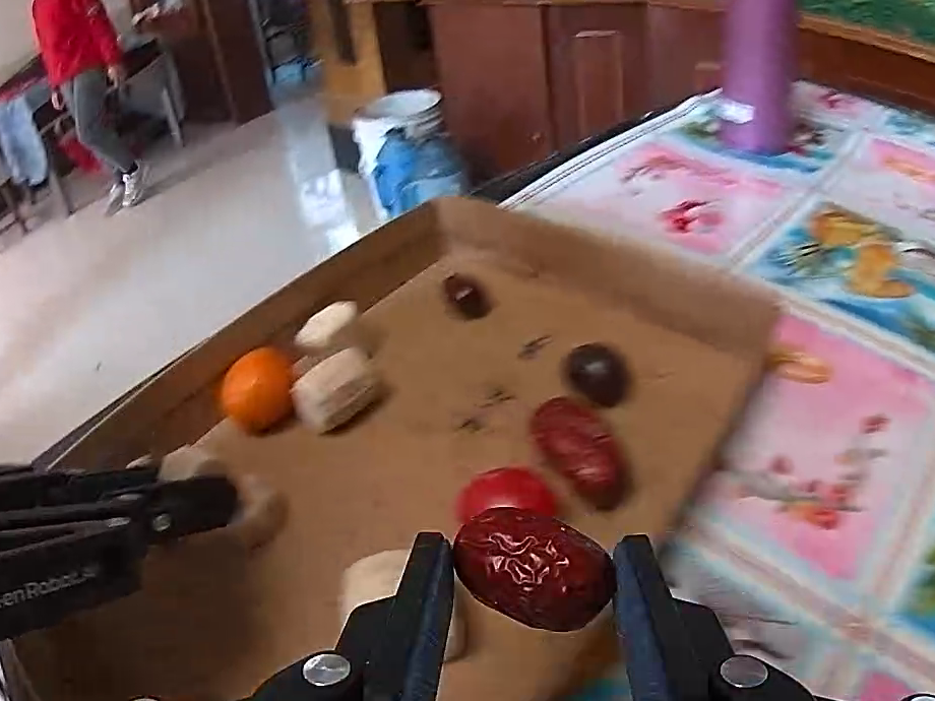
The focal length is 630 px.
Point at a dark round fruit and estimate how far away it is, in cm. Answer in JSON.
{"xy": [595, 368], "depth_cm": 25.6}
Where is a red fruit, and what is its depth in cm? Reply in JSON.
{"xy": [526, 565], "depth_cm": 11.9}
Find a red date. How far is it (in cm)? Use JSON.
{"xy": [572, 437], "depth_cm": 22.1}
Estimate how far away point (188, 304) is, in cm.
179.2
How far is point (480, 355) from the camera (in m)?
0.292
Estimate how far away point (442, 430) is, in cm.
25.8
